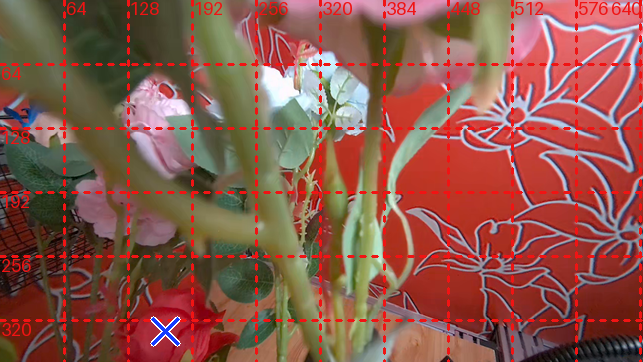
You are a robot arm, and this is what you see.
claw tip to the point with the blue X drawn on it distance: 149 mm
